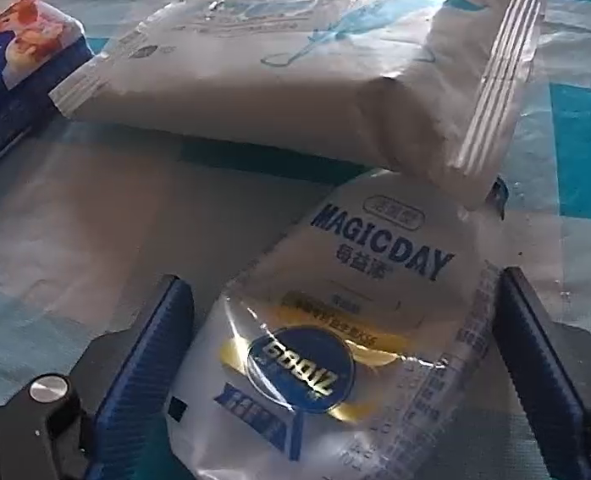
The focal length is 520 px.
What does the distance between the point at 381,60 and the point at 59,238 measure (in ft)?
0.348

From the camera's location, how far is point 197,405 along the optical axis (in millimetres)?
99

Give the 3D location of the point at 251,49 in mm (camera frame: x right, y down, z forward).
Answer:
(-12, -48, 127)

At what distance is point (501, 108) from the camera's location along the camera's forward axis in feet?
0.361

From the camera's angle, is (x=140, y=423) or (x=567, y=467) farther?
(x=140, y=423)

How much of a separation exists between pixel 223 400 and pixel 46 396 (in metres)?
0.035

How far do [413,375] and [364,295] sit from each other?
20 mm

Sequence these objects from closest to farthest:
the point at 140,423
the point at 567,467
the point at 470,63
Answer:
1. the point at 567,467
2. the point at 140,423
3. the point at 470,63

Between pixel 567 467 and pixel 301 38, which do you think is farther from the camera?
pixel 301 38

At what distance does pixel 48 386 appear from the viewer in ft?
0.261

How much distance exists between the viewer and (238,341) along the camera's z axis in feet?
0.358

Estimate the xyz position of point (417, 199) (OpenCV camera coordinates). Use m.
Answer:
(0.027, -0.009, 0.114)

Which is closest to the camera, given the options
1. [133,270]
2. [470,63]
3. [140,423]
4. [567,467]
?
[567,467]

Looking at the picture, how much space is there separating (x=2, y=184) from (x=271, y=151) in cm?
9.5

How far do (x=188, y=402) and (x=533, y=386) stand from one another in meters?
0.067

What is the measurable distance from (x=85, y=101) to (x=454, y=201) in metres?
0.109

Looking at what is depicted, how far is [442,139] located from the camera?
0.340ft

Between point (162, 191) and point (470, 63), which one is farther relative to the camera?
point (162, 191)

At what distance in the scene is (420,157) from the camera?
106 millimetres

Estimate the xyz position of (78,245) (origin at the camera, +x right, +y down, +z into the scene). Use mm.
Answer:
(-64, 3, 145)

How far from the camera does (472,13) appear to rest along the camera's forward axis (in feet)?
0.413

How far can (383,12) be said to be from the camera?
12.7cm

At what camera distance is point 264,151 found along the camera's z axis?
0.509 ft
